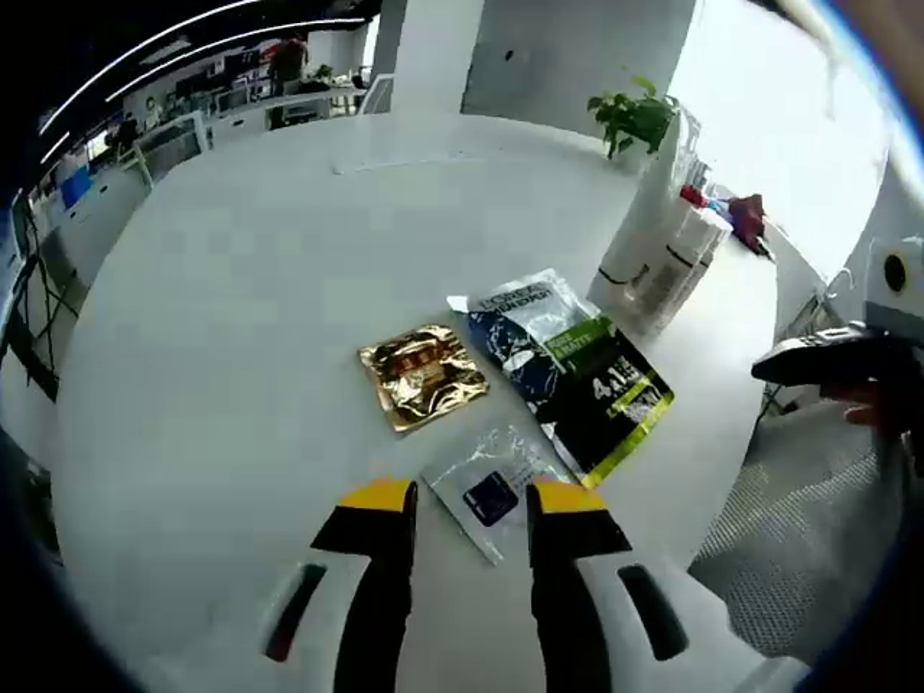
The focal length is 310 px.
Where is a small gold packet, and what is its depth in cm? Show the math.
Location: (425, 374)
Edge pixels: (378, 393), (465, 350)
Span in pixels = sqrt((465 - 378)^2 + (393 - 350)^2) = 97 px
Actual span: about 6.1 cm
Distance from the camera = focal length * actual span / span in pixels = 310 * 6.1 / 97 = 19.5 cm
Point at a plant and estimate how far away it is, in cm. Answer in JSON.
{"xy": [630, 119], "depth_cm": 62.8}
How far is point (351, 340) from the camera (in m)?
0.192
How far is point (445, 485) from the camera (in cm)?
14.3
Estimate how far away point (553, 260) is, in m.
0.289
